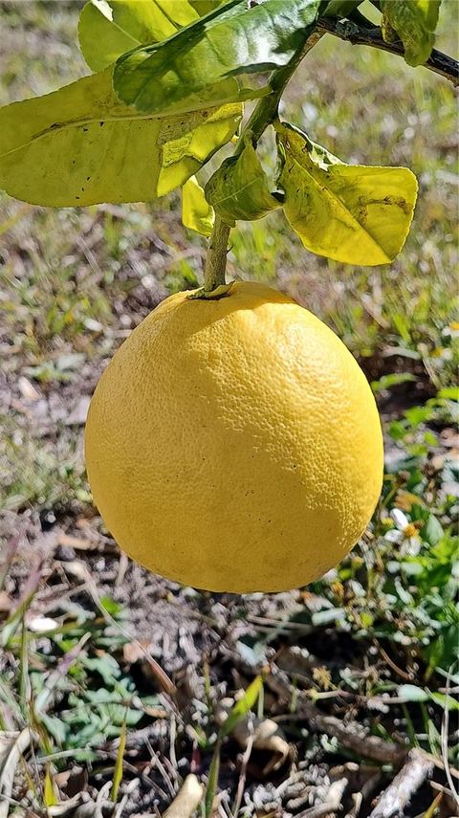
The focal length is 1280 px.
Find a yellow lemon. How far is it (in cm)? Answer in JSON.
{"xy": [235, 444], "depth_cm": 46.9}
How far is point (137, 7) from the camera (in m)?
0.49
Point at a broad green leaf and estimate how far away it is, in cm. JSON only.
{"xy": [343, 202], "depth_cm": 48.2}
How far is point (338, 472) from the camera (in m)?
0.49
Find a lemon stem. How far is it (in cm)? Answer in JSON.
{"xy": [255, 130], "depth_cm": 46.9}
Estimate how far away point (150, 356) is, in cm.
48.8
